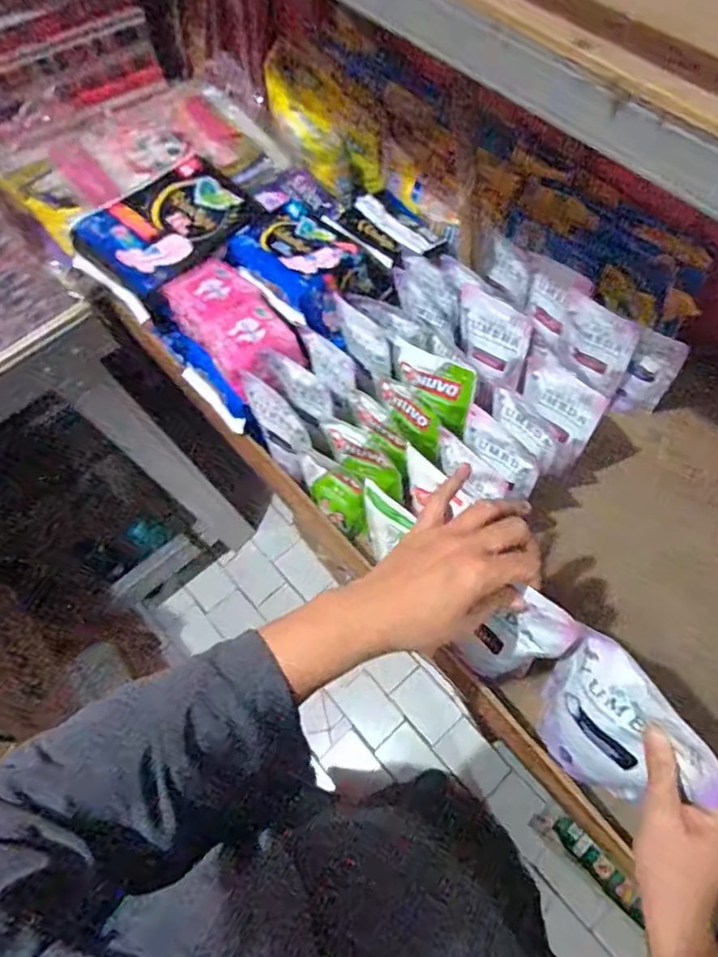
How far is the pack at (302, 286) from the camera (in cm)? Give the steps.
Opposite edges: (225, 257), (336, 328)
Physical size ~ 14.7 cm
Size in pixels = sqrt((336 - 225)**2 + (328 - 257)**2) = 132 px
Focal length ~ 580 px
Distance from the camera = focal length * physical size / size in pixels = 580 * 14.7 / 132 = 64.6 cm
